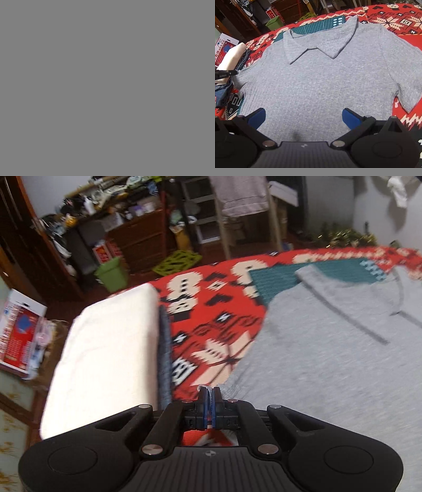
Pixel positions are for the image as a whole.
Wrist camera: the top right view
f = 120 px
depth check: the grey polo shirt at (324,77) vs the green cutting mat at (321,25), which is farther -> The green cutting mat
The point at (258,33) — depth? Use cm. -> 193.1cm
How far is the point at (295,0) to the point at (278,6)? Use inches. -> 12.9in
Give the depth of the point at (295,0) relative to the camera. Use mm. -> 1435mm
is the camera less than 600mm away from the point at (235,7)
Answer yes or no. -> No
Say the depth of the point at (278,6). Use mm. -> 1560mm
